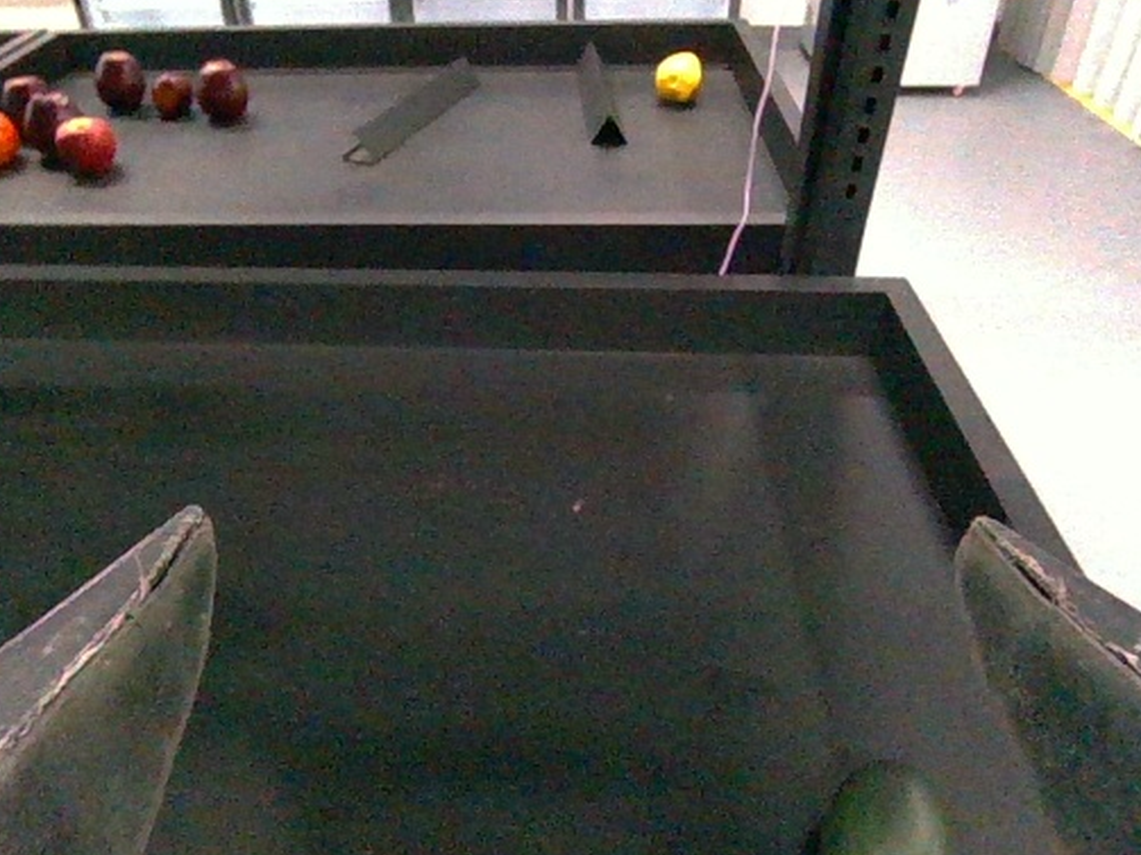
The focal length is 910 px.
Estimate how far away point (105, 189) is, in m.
1.162
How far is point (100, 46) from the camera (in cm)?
156.3
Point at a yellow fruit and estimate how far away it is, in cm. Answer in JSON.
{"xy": [679, 73], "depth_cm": 135.9}
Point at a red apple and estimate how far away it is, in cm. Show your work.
Position in the image: (85, 139)
Endpoints: (57, 147), (116, 147)
Apparent span = 116 - 57 = 59 px
Real span ≈ 7.4 cm
Depth = focal length × real span / apparent span = 910 × 7.4 / 59 = 114.1 cm
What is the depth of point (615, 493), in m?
0.682
